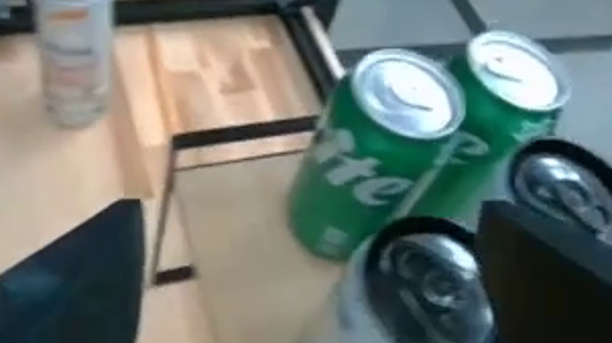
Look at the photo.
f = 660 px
the surface at 460,254 camera range (cm): 22.7
depth of the surface at 171,254 (cm): 52.7
farther object (the surface at 409,341 | the surface at 149,132): surface at 149,132
closer to viewer the surface at 41,199 vs the surface at 135,311: surface at 135,311
distance from the surface at 41,199 to the surface at 409,341 (cm): 40.3
the surface at 299,301 distance to camera (cm): 37.3
the surface at 149,132 / the surface at 299,301 distance (cm): 27.6
